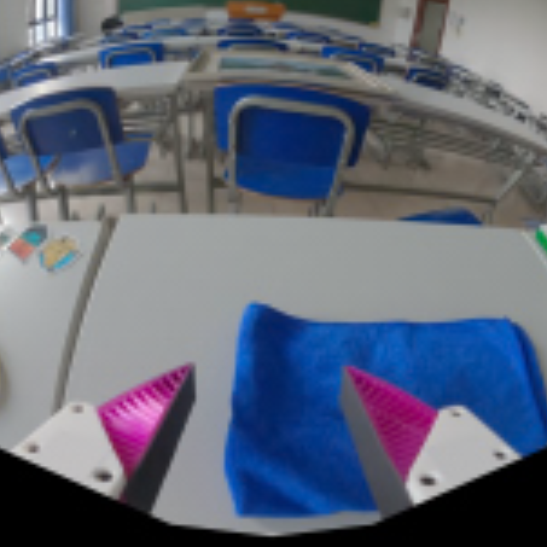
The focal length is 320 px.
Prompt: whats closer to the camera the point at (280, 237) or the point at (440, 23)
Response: The point at (280, 237)

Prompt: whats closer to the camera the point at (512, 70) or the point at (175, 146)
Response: The point at (175, 146)

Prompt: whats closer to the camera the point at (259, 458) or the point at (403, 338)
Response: The point at (259, 458)

